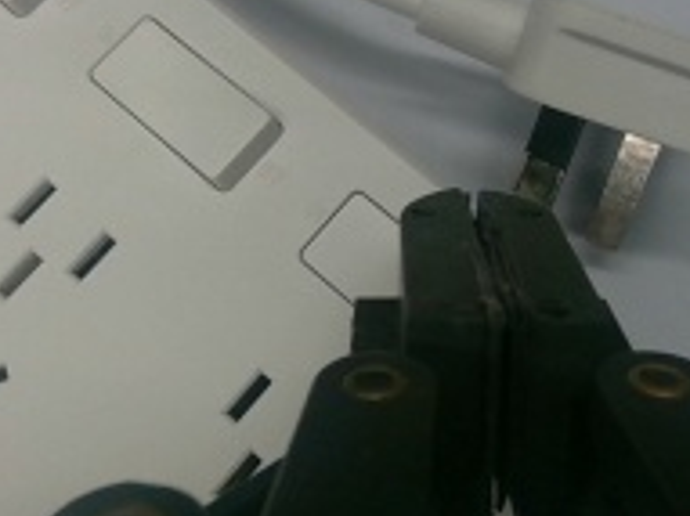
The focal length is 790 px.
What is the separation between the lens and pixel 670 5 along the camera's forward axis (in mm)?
148

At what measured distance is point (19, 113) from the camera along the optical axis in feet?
0.405

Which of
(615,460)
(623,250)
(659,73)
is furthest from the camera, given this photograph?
(623,250)

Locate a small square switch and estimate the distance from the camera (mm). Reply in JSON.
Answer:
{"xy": [352, 247], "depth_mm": 117}

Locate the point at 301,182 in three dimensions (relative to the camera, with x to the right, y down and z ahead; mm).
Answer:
(-6, -12, 119)

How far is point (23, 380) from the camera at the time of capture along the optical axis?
4.60 inches

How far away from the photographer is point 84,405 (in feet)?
0.380

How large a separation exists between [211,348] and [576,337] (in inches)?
2.31

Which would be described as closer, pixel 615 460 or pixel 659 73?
pixel 615 460

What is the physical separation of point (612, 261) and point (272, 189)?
2.50 inches

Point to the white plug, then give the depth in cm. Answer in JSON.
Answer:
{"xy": [637, 73], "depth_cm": 11.0}

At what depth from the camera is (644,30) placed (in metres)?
0.108

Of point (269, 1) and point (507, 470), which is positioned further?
point (269, 1)

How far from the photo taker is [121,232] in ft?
0.392

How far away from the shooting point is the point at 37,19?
0.413 ft

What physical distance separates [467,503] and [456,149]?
0.252 feet

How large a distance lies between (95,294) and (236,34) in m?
0.045

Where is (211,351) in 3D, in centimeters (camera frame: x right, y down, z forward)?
(-1.9, 1.3, 11.6)

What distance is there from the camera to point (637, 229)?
0.140m
